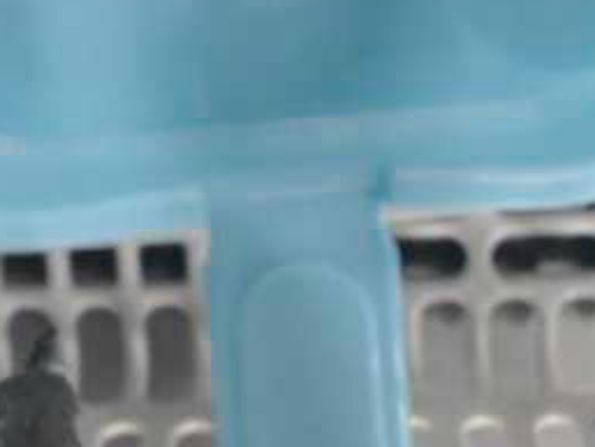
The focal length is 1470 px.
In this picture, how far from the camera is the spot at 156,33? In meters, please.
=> 0.209 meters.
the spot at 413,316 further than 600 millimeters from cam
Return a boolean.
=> False
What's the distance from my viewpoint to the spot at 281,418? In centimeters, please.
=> 19.6 centimeters.
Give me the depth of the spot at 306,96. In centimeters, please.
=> 21.0 centimeters.
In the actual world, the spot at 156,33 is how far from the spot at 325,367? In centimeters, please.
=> 5.3 centimeters.
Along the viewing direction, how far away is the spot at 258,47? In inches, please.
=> 8.2 inches.
